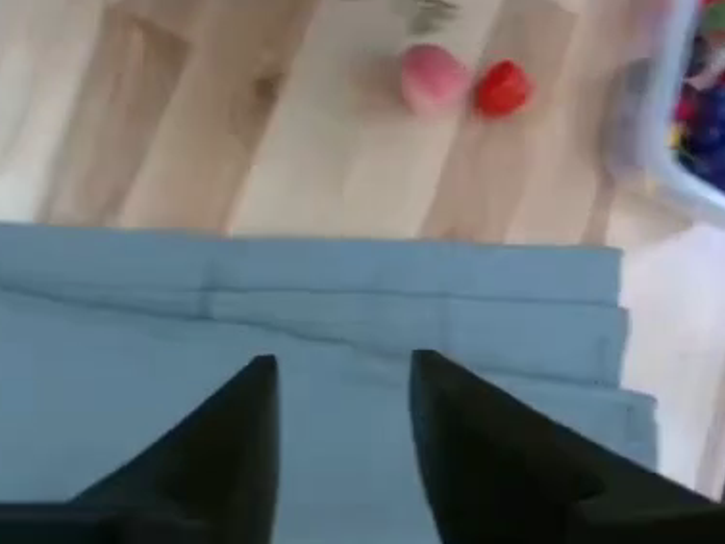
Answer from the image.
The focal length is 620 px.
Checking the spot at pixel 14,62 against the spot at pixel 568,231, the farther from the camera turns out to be the spot at pixel 568,231.
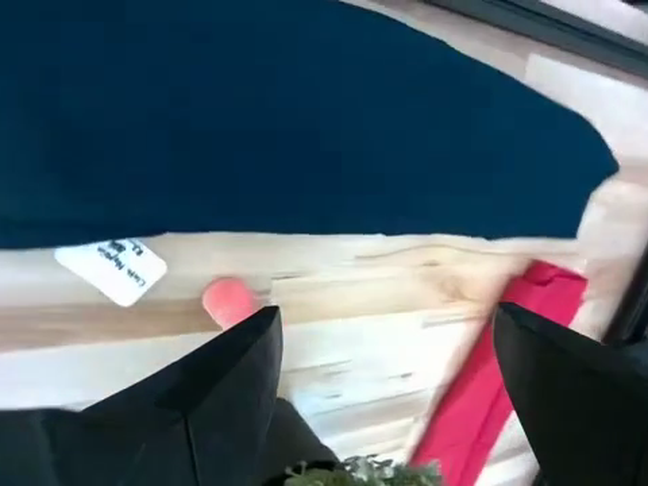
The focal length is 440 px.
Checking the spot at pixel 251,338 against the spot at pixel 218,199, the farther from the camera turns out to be the spot at pixel 218,199.
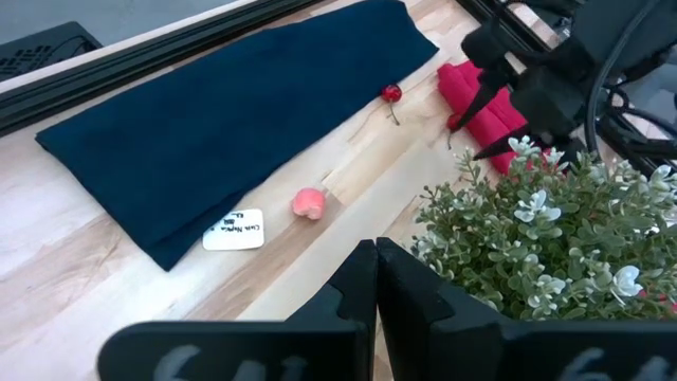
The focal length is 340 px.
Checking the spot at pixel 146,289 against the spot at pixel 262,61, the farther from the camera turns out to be the spot at pixel 262,61.
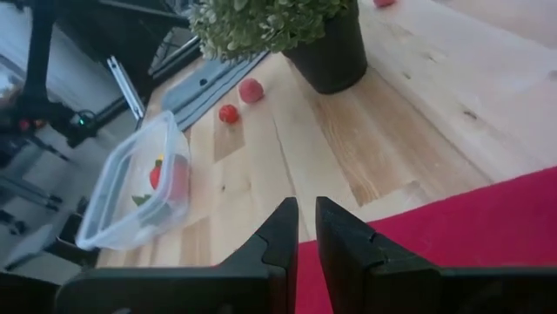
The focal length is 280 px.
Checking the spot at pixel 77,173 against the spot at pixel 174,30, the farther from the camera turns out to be the spot at pixel 77,173.
